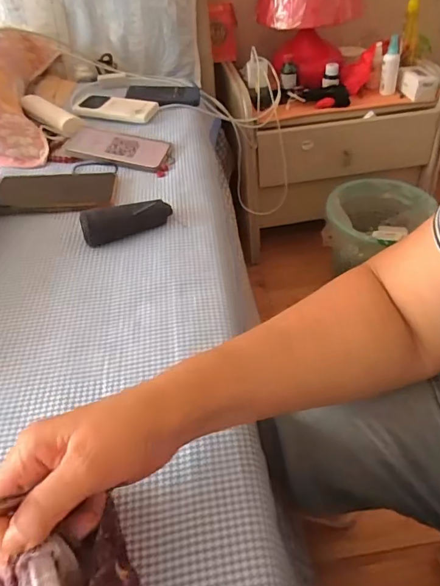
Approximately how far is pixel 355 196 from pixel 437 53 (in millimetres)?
665

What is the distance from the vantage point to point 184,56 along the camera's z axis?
92.9 cm

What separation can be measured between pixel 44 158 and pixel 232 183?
0.501 meters

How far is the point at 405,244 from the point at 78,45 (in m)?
0.861

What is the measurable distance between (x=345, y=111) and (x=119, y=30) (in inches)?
21.10

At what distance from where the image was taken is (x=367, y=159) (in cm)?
103.5

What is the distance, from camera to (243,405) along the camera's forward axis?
325 mm

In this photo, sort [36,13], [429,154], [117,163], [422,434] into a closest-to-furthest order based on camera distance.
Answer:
[422,434], [117,163], [36,13], [429,154]

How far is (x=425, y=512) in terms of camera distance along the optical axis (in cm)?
43.0

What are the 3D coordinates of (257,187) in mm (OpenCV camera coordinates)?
(93, -259, 1033)

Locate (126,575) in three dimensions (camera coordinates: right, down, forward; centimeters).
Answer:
(-5.6, 16.9, 30.4)

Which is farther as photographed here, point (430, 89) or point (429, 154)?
point (429, 154)

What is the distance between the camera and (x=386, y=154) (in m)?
1.033

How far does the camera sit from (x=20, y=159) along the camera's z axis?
67.5 centimetres

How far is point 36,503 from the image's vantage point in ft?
0.827

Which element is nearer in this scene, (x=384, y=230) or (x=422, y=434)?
(x=422, y=434)

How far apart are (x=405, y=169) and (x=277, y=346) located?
0.924m

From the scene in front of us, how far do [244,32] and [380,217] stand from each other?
2.092 ft

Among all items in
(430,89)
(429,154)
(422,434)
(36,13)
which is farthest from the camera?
(429,154)

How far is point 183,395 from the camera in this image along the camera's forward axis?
30.1cm

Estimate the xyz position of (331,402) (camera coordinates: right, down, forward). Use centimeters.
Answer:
(8.8, 8.2, 36.1)

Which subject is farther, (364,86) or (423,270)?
(364,86)

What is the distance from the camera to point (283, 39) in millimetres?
1143
